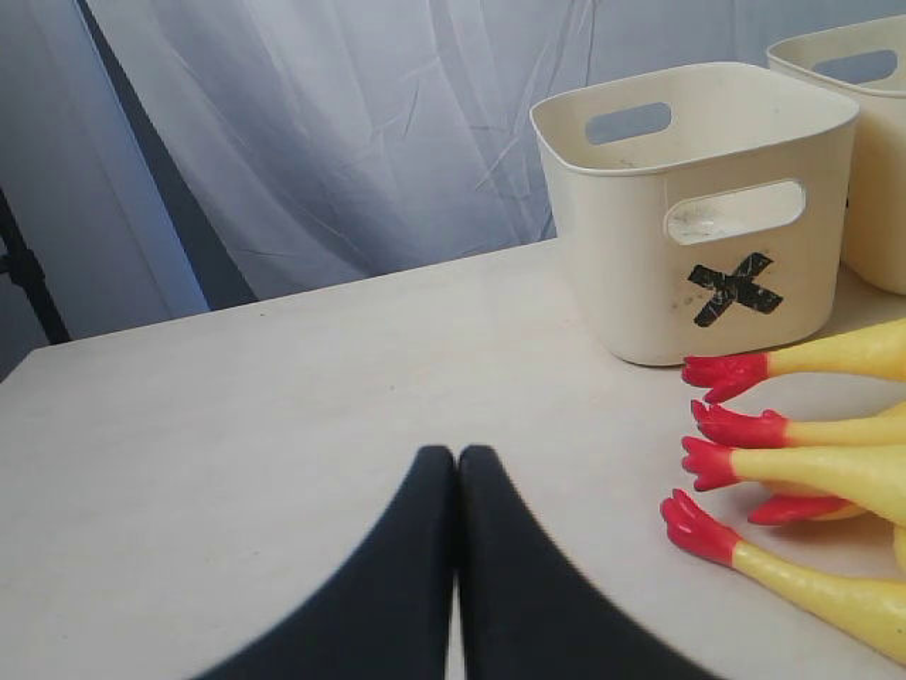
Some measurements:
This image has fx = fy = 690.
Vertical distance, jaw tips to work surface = 7.8 in
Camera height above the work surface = 11.0 in
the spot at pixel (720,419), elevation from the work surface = 2.7 in
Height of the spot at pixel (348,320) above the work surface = 0.0 in
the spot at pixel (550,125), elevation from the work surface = 5.0 in
